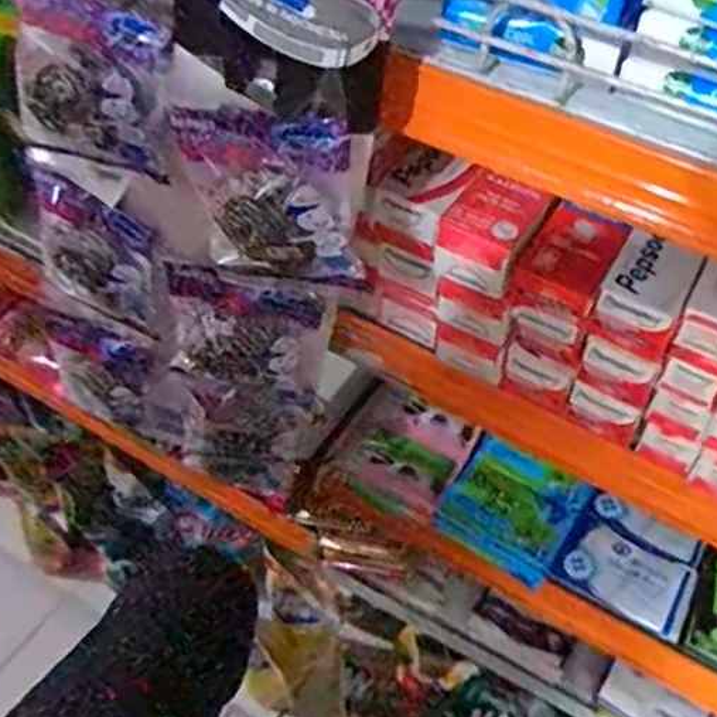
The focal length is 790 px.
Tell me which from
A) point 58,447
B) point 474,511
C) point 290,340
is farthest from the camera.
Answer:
point 58,447

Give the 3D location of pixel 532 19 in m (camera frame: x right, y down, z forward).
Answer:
(0.081, -0.159, 0.355)

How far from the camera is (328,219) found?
37.5 centimetres

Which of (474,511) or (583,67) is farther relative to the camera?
(474,511)

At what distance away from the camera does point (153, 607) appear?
2.248ft

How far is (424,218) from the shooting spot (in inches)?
17.51

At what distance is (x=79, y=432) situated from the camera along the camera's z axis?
45.58 inches

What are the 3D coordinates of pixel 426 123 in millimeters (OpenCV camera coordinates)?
(34, -119, 390)

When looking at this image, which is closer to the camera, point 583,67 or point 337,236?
point 583,67

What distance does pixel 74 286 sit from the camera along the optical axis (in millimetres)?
532

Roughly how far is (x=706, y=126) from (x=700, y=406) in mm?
158

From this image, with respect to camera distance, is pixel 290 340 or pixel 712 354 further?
pixel 290 340

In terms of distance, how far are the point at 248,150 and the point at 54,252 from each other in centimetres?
20.0

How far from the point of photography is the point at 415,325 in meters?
0.52

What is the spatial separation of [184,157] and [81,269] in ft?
0.53

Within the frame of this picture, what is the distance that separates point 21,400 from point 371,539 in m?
0.66

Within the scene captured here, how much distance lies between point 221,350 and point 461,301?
5.89 inches

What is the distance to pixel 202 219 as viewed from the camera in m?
0.42

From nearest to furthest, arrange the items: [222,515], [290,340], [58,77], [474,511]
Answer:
[58,77]
[290,340]
[474,511]
[222,515]

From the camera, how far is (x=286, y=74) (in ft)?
1.17

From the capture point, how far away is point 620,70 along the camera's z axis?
34.3cm

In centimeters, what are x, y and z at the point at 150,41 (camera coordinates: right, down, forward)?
(-10.3, -15.8, 39.4)

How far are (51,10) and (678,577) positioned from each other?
58.4cm
